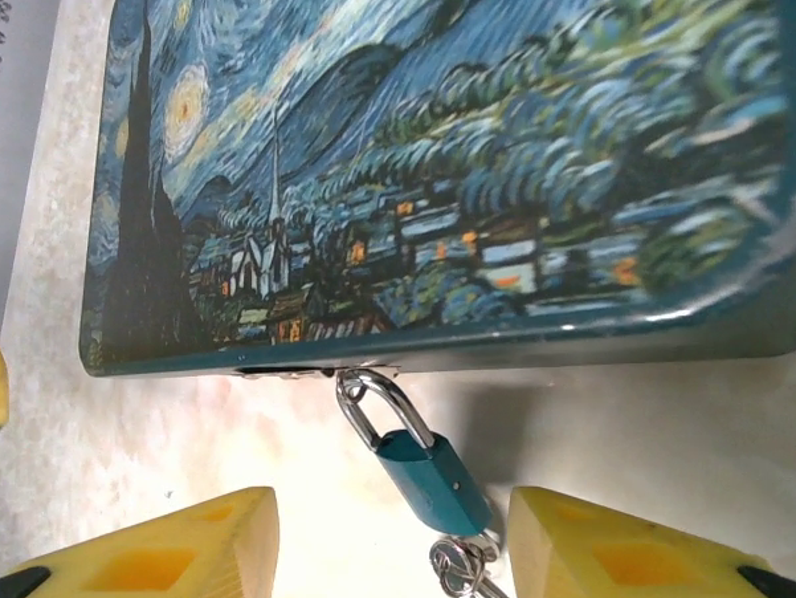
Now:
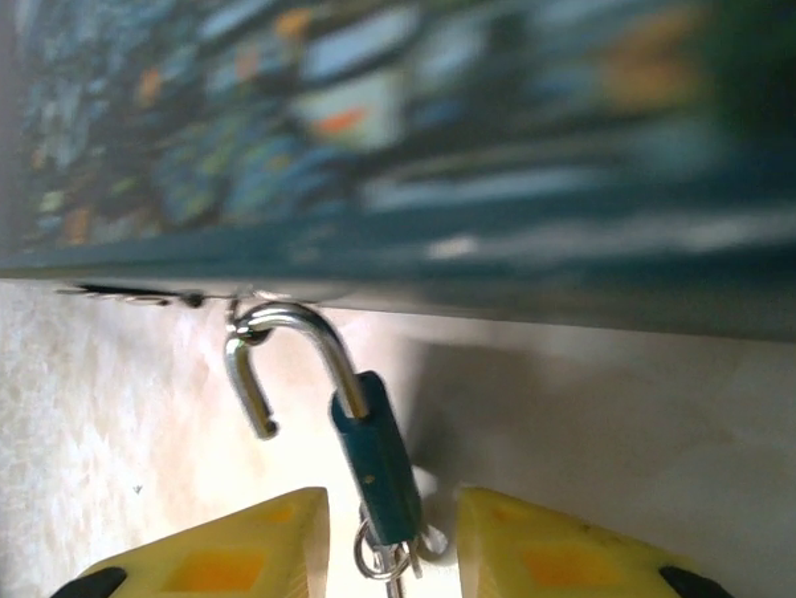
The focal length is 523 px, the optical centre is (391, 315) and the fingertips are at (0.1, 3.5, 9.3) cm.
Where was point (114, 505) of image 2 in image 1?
[146, 513]
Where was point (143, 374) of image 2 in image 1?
[170, 399]
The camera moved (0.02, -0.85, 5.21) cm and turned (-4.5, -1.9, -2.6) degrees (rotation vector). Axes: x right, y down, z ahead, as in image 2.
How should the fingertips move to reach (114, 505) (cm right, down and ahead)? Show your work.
Match in image 1: (146, 513)
Lens distortion: small
With the camera's turn undone = (146, 513) rotated by (4.5, 1.9, 2.6) degrees = (165, 454)
Parallax in x = 165 − 114 = 51 px
Pixels from centre = 165 − 391 = -226 px
Depth = (focal length × move right − pixels from centre × move ahead) ÷ parallax = (523 × 0.02 − (-226) × 5.21) ÷ 51 = (10.46 − (-1177.46)) ÷ 51 = 1187.92 ÷ 51 = 23.3 cm
Right of the camera ≈ -12.5 cm
Down from the camera ≈ 8.6 cm
From the fingertips = (right, down, depth) − fingertips = (-12.5, 8.6, 23.3) − (0.1, 3.5, 9.3) = (-12.6, 5.1, 14.0) cm
Would the fingertips close on that exact spot? no
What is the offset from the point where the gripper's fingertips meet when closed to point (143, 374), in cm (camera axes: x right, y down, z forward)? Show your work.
Match in image 1: (170, 399)
Lens distortion: small
With the camera's turn undone = (170, 399) rotated by (4.5, 1.9, 2.6) degrees = (189, 347)
Parallax in x = 189 − 143 = 46 px
Pixels from centre = 189 − 391 = -202 px
Depth = (focal length × move right − pixels from centre × move ahead) ÷ parallax = (523 × 0.02 − (-202) × 5.21) ÷ 46 = (10.46 − (-1052.42)) ÷ 46 = 1062.88 ÷ 46 = 23.1 cm
Right of the camera = (x − centre x) × depth ÷ focal length = (143 − 391) × 23.1 ÷ 523 = -11.0 cm
Down from the camera = (y − centre y) × depth ÷ focal length = (374 − 315) × 23.1 ÷ 523 = 2.6 cm
From the fingertips = (right, down, depth) − fingertips = (-11.0, 2.6, 23.1) − (0.1, 3.5, 9.3) = (-11.1, -0.9, 13.8) cm
Would the fingertips close on that exact spot? no
